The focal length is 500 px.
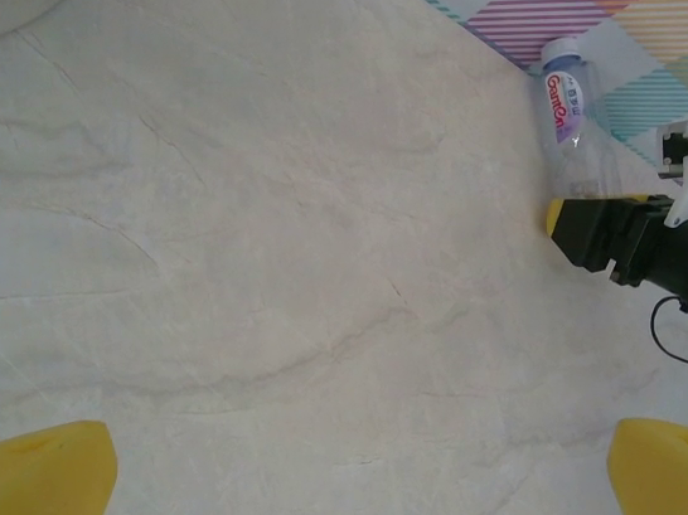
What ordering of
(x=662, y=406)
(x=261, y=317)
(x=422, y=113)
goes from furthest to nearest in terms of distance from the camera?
(x=662, y=406), (x=422, y=113), (x=261, y=317)

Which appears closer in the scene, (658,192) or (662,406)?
(662,406)

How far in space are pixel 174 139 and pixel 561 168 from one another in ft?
1.073

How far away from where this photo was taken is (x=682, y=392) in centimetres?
52.9

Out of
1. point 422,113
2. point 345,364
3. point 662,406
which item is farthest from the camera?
point 662,406

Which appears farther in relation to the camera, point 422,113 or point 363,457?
point 422,113

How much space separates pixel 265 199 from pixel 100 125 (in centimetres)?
9.8

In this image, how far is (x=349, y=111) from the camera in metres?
0.355

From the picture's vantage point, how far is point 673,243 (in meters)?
0.359

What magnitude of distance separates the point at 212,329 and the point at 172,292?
0.097 ft

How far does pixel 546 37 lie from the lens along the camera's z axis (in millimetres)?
457

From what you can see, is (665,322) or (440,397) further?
(665,322)

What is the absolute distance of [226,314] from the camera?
282 millimetres

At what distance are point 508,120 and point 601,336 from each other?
225mm

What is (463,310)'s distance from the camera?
1.240 ft

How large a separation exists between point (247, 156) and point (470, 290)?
198mm

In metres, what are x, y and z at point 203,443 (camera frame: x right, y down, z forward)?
(-0.074, 0.099, 0.263)

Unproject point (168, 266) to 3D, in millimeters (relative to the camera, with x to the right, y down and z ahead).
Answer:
(-95, 5, 270)

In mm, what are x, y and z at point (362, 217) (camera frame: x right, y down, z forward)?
(13, -28, 344)

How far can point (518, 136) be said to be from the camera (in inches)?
17.82

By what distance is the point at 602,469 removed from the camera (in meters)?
0.434

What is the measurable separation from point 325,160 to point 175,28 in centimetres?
12.0

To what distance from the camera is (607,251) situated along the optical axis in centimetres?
39.0
